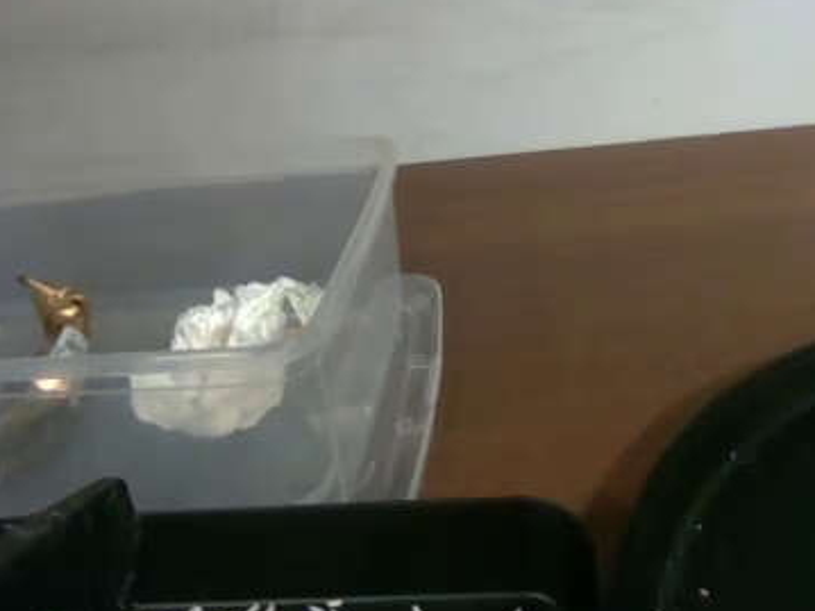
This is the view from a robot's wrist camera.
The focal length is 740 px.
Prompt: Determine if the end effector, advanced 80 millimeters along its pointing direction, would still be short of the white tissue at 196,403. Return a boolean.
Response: true

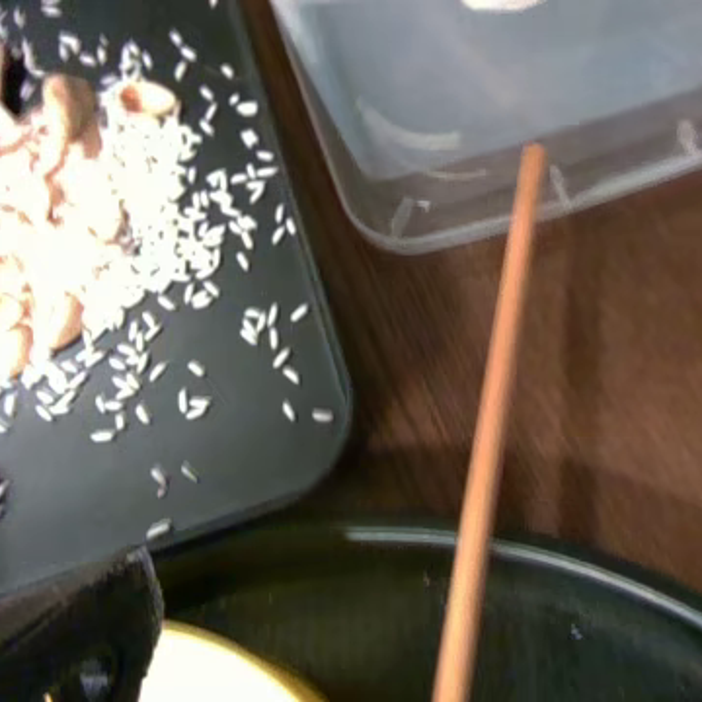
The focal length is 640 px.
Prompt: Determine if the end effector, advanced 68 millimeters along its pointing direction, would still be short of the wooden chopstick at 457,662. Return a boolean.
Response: false

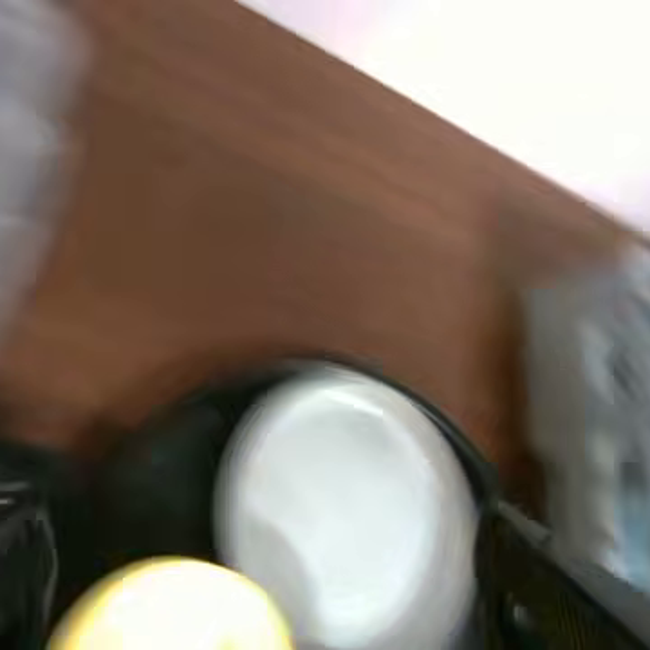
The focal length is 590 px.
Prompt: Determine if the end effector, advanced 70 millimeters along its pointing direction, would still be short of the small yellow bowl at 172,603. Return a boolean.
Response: true

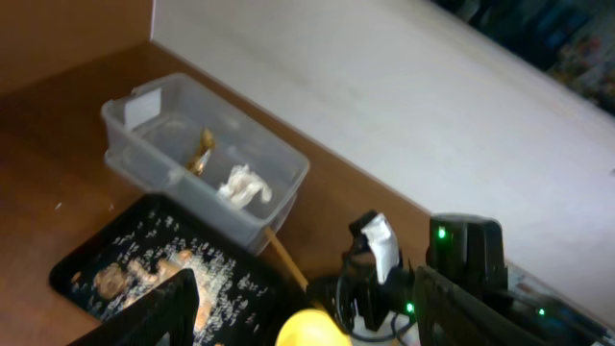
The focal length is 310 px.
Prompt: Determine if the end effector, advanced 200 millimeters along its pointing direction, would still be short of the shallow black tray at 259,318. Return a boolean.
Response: true

